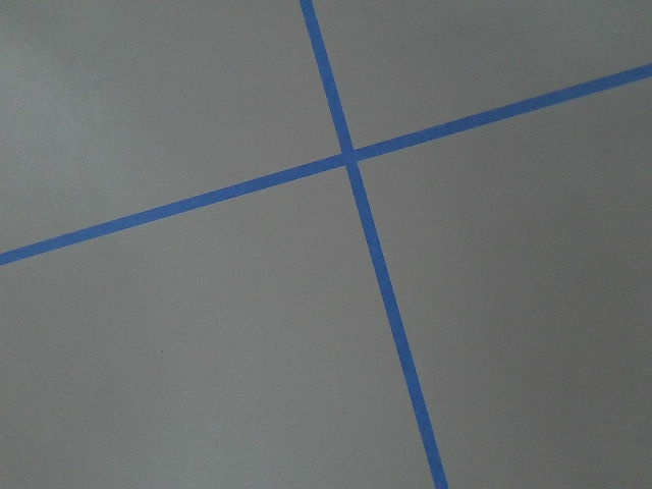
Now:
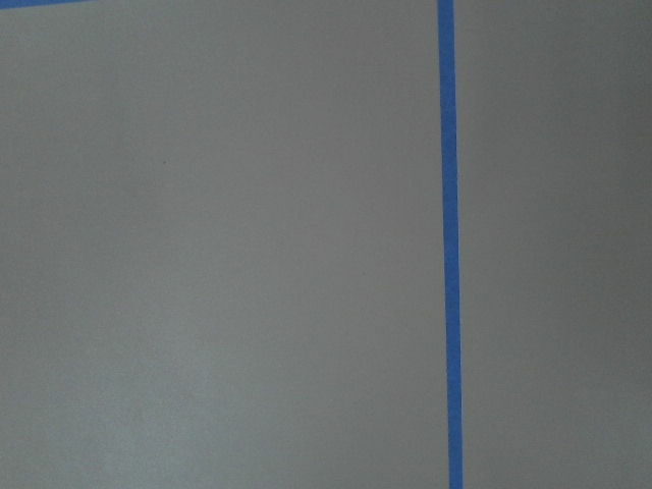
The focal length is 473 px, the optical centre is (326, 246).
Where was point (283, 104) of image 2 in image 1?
[249, 285]
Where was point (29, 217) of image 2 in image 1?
[59, 417]
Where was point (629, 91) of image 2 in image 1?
[520, 219]
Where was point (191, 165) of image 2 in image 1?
[184, 348]
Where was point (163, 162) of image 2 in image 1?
[161, 350]
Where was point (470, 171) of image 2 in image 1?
[410, 308]
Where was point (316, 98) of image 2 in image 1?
[273, 275]
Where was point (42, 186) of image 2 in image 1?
[67, 389]
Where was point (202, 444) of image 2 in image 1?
out of view
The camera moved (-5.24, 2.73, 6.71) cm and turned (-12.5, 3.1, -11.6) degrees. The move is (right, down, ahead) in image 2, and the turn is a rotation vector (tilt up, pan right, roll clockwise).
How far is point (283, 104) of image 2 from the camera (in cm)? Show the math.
Same point in image 1: (249, 285)
Lens distortion: small
Corrected for the turn = (249, 285) rotated by (12.5, -3.1, 11.6) degrees = (226, 163)
Disparity in y = 163 - 104 = 59 px
Pixels from centre = 163 - 246 = -83 px
Depth = (focal length * move down - pixels from centre * move ahead) / disparity = (473 * 2.73 - (-83) * 6.71) / 59 = (1291.29 - (-556.93)) / 59 = 1848.22 / 59 = 31.3 cm
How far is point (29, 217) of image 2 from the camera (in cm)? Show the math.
Same point in image 1: (59, 417)
Lens distortion: small
Corrected for the turn = (59, 417) rotated by (12.5, -3.1, 11.6) degrees = (17, 254)
Disparity in y = 254 - 217 = 37 px
Pixels from centre = 254 - 246 = 8 px
Depth = (focal length * move down - pixels from centre * move ahead) / disparity = (473 * 2.73 - 8 * 6.71) / 37 = (1291.29 - 53.68) / 37 = 1237.61 / 37 = 33.4 cm
